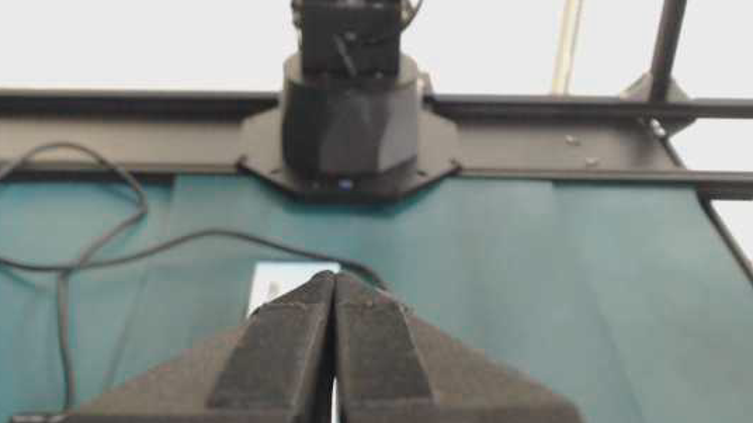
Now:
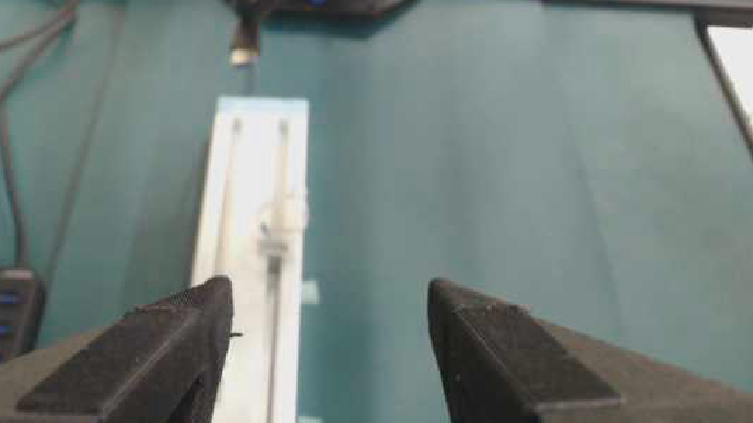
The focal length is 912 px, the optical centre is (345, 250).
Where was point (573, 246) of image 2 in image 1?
[599, 387]
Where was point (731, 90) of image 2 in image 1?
[739, 251]
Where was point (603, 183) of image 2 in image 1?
[623, 332]
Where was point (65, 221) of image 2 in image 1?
[112, 375]
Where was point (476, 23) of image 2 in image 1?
[493, 201]
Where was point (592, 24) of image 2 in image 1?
[601, 200]
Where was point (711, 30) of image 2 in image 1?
[715, 202]
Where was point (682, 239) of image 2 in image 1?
[705, 379]
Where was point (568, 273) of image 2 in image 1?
[595, 411]
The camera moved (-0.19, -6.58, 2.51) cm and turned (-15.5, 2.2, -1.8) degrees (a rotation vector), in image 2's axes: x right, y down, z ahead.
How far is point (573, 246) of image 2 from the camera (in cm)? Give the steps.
In image 1: (599, 387)
Lens distortion: small
Corrected for the turn = (599, 387) rotated by (15.5, -2.2, 1.8) degrees = (560, 146)
Parallax in y = 146 − 246 = -100 px
Pixels from centre = 146 − 250 = -104 px
Depth = (focal length × move down − pixels from centre × move ahead) / parallax = (912 × (-6.58) − (-104) × 2.51) / (-100) = (-6000.96 − (-261.04)) / (-100) = -5739.92 / (-100) = 57.4 cm
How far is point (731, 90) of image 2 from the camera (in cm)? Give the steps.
In image 1: (739, 251)
Lens distortion: small
Corrected for the turn = (739, 251) rotated by (15.5, -2.2, 1.8) degrees = (715, 13)
Parallax in y = 13 − 90 = -77 px
Pixels from centre = 13 − 250 = -237 px
Depth = (focal length × move down − pixels from centre × move ahead) / parallax = (912 × (-6.58) − (-237) × 2.51) / (-77) = (-6000.96 − (-594.87)) / (-77) = -5406.09 / (-77) = 70.2 cm
